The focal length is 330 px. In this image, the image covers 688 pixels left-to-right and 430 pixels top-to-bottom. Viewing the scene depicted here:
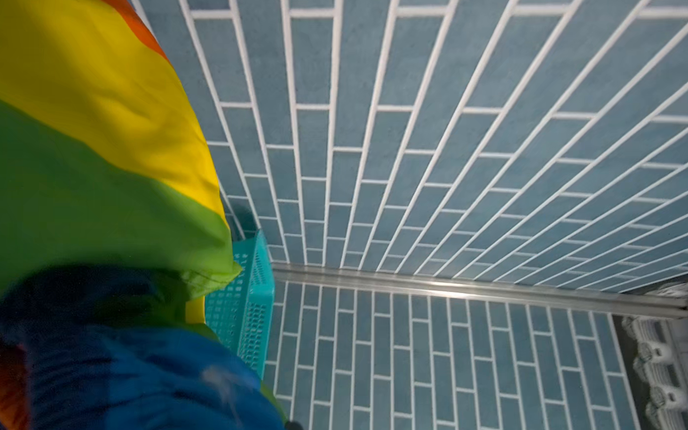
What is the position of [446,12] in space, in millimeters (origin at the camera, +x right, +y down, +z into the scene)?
(71, -139, 280)

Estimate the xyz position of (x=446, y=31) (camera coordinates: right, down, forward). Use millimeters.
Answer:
(75, -132, 294)

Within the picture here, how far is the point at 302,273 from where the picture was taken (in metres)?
0.793

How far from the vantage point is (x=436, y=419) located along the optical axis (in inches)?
27.60

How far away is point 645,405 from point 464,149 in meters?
0.708

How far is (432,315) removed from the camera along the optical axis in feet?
2.614

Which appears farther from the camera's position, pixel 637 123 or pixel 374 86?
pixel 637 123

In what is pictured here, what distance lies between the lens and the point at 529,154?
0.422 meters

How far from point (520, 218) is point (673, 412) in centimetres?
56.3

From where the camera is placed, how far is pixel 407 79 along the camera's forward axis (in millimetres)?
333

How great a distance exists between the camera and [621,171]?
446 millimetres

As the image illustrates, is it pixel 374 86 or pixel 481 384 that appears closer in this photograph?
pixel 374 86

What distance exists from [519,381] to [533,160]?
20.56 inches

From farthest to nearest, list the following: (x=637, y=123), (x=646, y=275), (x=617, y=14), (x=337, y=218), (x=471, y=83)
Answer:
(x=646, y=275), (x=337, y=218), (x=637, y=123), (x=471, y=83), (x=617, y=14)

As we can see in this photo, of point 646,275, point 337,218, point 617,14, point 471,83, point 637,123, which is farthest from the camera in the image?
point 646,275

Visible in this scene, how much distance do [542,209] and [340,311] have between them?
435 mm

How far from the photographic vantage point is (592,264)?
0.683 m

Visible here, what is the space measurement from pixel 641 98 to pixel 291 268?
0.624m

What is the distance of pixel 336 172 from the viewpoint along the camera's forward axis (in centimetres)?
46.0

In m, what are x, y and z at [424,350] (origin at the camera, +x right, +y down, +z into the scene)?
(0.168, 0.282, 0.761)

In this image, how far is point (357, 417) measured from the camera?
2.242 ft

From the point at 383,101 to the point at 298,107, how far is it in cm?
8.7

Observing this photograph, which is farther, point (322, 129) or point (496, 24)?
point (322, 129)
